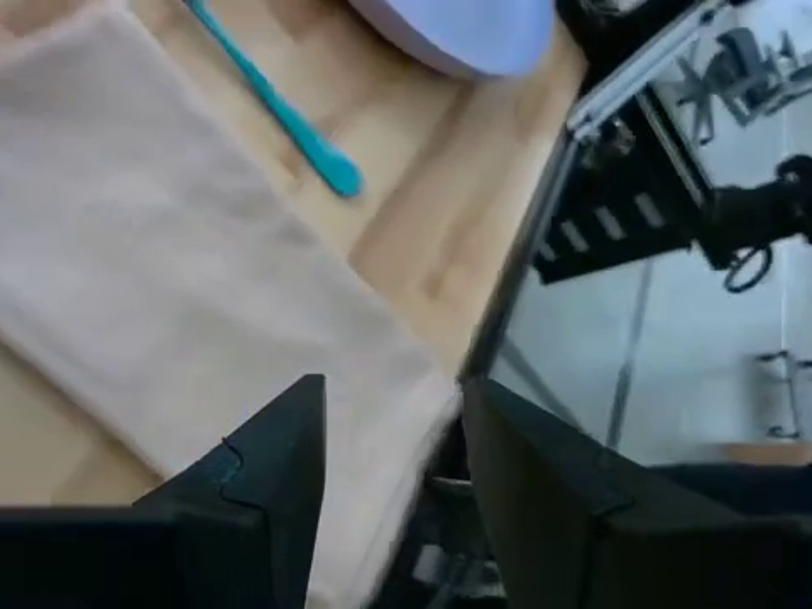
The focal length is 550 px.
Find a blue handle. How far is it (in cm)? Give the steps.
Location: (327, 159)
Endpoints: (208, 32), (358, 193)
Apparent size = √((358 − 208)² + (193 − 32)²) = 220 px
True size ≈ 10.2 cm
Distance from the camera = focal length × true size ÷ apparent size = 550 × 10.2 ÷ 220 = 25.5 cm
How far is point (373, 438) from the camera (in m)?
0.250
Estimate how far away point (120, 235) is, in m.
0.200
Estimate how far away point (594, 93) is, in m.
0.465
